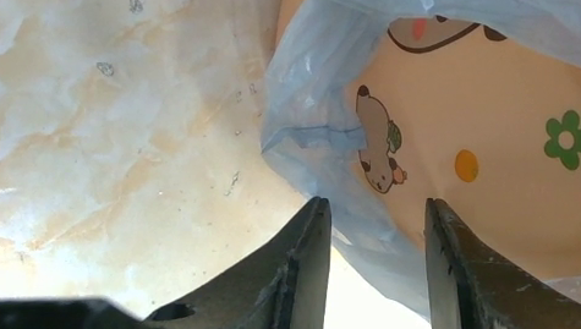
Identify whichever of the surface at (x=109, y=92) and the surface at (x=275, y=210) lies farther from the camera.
The surface at (x=275, y=210).
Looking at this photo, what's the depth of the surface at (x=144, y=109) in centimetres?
20.2 centimeters.
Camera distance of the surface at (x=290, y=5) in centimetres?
20.8 centimeters.
